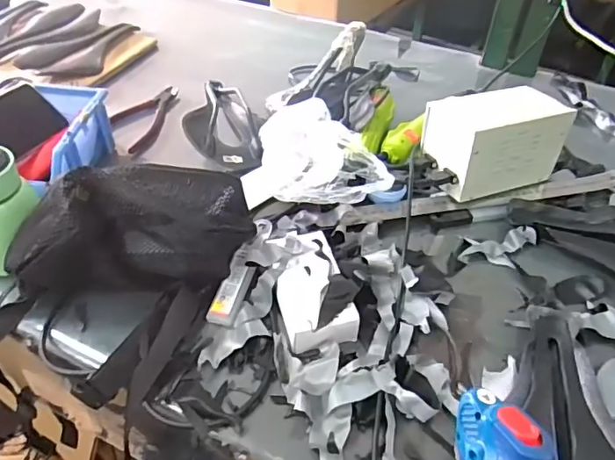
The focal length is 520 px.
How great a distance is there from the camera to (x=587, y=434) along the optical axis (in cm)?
41.8

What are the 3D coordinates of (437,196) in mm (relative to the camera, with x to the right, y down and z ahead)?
(160, -41, 633)

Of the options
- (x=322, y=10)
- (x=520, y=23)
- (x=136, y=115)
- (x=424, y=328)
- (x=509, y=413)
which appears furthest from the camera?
(x=322, y=10)

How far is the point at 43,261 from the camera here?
0.454 m

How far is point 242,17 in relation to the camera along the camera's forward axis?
3.790 feet

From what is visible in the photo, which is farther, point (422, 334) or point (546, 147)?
point (546, 147)

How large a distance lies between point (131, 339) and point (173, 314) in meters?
0.042

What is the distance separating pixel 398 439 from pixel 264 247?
226mm

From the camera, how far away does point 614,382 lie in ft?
1.530

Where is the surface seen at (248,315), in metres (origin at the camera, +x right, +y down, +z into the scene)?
(-0.057, 0.082, 0.493)

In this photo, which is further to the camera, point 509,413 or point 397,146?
point 397,146

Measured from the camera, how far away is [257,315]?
501 mm

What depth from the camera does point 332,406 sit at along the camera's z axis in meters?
0.422

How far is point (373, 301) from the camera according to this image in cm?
51.5

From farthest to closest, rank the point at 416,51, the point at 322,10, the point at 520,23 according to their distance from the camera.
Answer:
the point at 322,10, the point at 416,51, the point at 520,23

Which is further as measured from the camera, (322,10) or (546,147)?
(322,10)

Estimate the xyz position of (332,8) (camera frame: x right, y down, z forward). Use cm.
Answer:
(9.6, -84.8, 197.3)

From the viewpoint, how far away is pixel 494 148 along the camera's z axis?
22.77 inches

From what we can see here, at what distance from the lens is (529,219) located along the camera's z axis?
60.5 cm

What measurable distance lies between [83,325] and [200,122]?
0.304 metres

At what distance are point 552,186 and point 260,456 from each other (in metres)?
0.491

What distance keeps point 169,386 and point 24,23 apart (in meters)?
0.840

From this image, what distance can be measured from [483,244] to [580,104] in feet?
1.323
